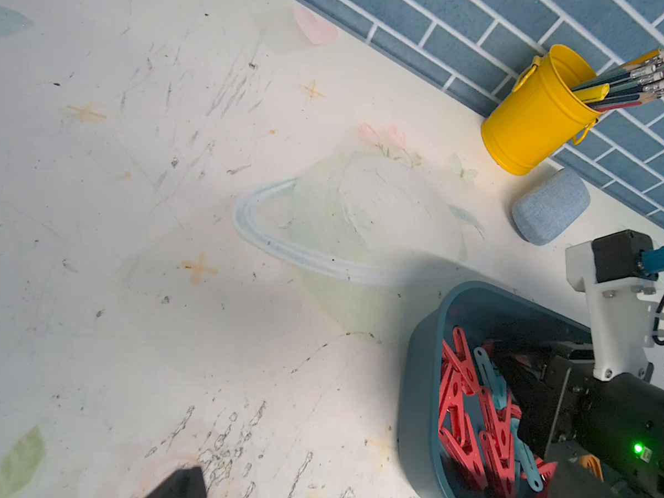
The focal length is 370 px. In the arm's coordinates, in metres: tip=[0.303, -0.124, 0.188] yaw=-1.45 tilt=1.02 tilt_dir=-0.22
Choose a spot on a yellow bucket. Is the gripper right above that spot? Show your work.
Yellow bucket: pixel (541, 115)
Going straight down, the gripper lands at: (239, 463)
Offset right in the image ≈ 0.267 m
Offset up in the image ≈ 0.336 m
Image right, in the arm's axes = (cos(yaw), sin(yaw)) = (cos(-1.45), sin(-1.45)) = (0.121, -0.993)
Image up, in the arm's axes = (-sin(yaw), cos(yaw)) = (0.993, 0.121)
Move = offset right * image right + offset up * image up = 0.267 * (0.121, -0.993) + 0.336 * (0.993, 0.121) = (0.366, -0.224) m
New position = tip + move = (0.303, -0.124) + (0.366, -0.224) = (0.669, -0.348) m
Distance to move = sqrt(0.366^2 + (-0.224)^2) = 0.429 m
Lined up (within 0.02 m)? 0.429 >= 0.02, so no
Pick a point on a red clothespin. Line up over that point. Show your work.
Red clothespin: pixel (460, 356)
Going straight down, the gripper lands at: (239, 463)
Offset right in the image ≈ 0.180 m
Offset up in the image ≈ 0.080 m
Image right, in the arm's axes = (cos(yaw), sin(yaw)) = (cos(-1.45), sin(-1.45)) = (0.121, -0.993)
Image up, in the arm's axes = (-sin(yaw), cos(yaw)) = (0.993, 0.121)
Move = offset right * image right + offset up * image up = 0.180 * (0.121, -0.993) + 0.080 * (0.993, 0.121) = (0.101, -0.169) m
New position = tip + move = (0.303, -0.124) + (0.101, -0.169) = (0.404, -0.293) m
Distance to move = sqrt(0.101^2 + (-0.169)^2) = 0.197 m
Lined up before moving (within 0.02 m)? 0.197 >= 0.02, so no
